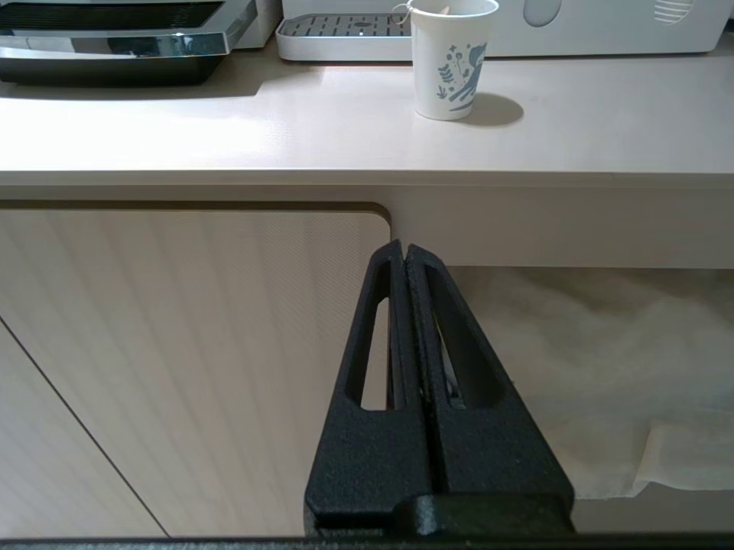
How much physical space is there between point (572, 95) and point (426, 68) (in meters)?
0.17

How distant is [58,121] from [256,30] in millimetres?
237

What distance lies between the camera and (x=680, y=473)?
70.4 centimetres

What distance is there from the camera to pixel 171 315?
0.50 m

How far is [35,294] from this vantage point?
483 millimetres

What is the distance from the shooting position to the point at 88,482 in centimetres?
77.4

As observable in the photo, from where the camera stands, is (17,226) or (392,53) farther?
(392,53)

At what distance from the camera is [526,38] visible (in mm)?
542

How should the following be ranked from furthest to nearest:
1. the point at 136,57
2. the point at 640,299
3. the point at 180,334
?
1. the point at 640,299
2. the point at 180,334
3. the point at 136,57

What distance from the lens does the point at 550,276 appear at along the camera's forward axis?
715mm

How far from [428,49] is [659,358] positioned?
0.54 m

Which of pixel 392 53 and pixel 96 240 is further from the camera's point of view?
pixel 392 53

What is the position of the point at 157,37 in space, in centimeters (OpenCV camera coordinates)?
(-19.1, -21.7, 45.3)

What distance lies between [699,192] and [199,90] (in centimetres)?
46.3

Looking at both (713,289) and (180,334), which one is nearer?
(180,334)

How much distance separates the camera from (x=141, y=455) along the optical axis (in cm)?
70.4

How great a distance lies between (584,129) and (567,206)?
80mm

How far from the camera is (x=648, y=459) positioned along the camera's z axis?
711mm

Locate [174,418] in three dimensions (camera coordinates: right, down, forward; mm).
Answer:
(-244, 182, 628)

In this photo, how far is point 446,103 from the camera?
43.5cm

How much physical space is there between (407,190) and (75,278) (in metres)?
0.32

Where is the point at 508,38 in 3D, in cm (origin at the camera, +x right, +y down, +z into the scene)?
(15.3, -25.6, 54.1)

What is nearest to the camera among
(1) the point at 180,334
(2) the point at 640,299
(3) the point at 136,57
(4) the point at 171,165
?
(4) the point at 171,165
